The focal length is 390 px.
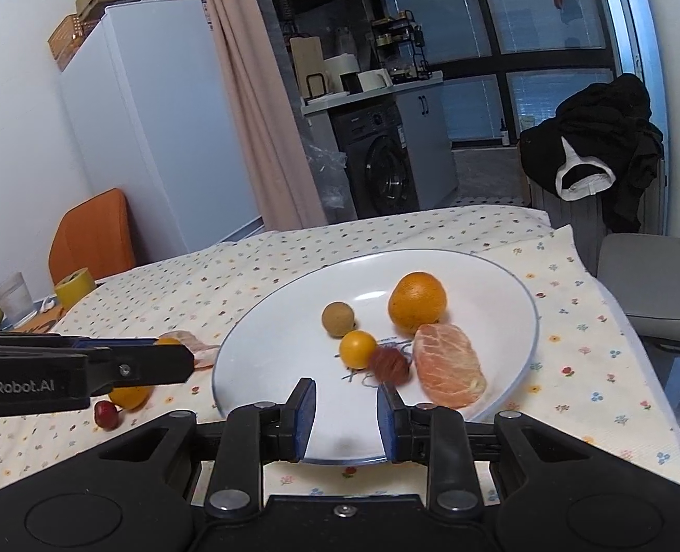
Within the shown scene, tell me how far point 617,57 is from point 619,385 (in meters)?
2.45

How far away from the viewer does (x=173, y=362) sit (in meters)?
0.14

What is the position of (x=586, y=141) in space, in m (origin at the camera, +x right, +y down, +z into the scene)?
(0.660, -0.372, 0.847)

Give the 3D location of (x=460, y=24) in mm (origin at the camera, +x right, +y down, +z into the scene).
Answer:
(822, -1761, 2189)

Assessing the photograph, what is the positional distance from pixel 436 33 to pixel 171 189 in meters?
2.28

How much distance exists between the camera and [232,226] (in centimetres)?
124.4

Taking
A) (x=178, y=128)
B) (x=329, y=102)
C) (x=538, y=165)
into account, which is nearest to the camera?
(x=538, y=165)

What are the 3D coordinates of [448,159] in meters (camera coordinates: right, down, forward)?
(0.750, -0.821, 2.546)

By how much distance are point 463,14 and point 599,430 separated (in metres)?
2.83

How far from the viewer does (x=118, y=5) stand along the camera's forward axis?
2.603 ft

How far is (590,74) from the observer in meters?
1.84

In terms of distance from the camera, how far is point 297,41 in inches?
58.84

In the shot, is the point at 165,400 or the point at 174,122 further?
the point at 174,122

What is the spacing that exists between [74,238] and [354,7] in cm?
242.7

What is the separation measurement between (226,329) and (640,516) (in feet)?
1.17

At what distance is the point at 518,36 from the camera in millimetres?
1986

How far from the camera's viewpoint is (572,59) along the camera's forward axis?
184.5 cm

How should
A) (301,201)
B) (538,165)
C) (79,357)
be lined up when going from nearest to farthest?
(79,357), (538,165), (301,201)

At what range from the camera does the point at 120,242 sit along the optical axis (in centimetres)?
105.5

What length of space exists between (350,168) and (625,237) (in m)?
1.17

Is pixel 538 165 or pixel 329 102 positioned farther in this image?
pixel 329 102

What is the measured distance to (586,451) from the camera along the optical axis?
0.205 feet

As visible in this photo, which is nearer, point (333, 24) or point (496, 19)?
point (496, 19)
